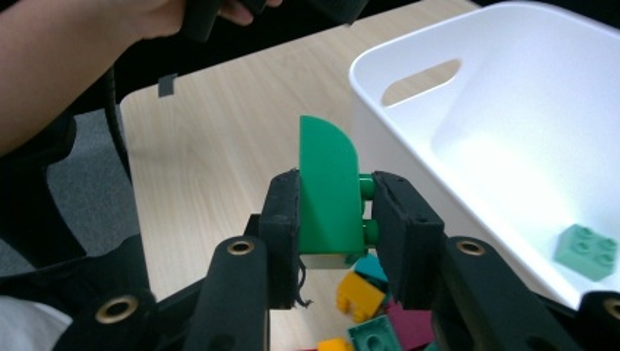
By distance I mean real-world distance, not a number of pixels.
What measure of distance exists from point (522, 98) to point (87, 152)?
1.44 metres

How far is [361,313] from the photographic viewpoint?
0.23 metres

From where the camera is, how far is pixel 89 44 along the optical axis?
0.25 metres

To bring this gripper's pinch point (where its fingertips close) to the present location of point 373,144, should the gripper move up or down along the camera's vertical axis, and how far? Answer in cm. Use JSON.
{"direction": "up", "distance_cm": 2.6}

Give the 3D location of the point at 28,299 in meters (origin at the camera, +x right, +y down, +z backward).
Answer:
(-0.293, 0.130, -0.330)

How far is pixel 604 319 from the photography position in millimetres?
54

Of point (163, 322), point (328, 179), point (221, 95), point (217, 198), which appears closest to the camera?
point (163, 322)

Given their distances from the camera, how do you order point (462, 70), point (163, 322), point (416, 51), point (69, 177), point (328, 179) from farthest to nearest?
1. point (69, 177)
2. point (462, 70)
3. point (416, 51)
4. point (328, 179)
5. point (163, 322)

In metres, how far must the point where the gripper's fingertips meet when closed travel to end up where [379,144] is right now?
0.09

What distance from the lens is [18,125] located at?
0.911 ft

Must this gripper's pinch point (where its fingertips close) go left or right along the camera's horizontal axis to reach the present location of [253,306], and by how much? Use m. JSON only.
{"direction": "left", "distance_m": 0.018}

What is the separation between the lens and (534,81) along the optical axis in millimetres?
267

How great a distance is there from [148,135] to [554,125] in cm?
43.0

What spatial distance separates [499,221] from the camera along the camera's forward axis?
29.1 cm

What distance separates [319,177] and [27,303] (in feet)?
1.12

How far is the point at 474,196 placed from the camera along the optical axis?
1.014 feet

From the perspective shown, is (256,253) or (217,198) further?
(217,198)

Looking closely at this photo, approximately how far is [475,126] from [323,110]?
0.574 ft

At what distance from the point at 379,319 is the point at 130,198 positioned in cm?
110.5

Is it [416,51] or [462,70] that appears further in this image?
[462,70]

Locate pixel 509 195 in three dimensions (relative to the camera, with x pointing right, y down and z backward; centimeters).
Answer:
(19.4, 2.0, -30.7)

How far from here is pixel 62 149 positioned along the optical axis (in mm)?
327

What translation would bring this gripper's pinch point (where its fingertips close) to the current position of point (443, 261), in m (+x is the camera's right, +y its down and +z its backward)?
(0.021, 0.012, 0.043)

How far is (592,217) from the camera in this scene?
0.879 feet

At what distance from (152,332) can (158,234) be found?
279mm

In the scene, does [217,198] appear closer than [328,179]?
No

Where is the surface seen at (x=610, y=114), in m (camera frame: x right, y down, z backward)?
(0.221, -0.044, -0.232)
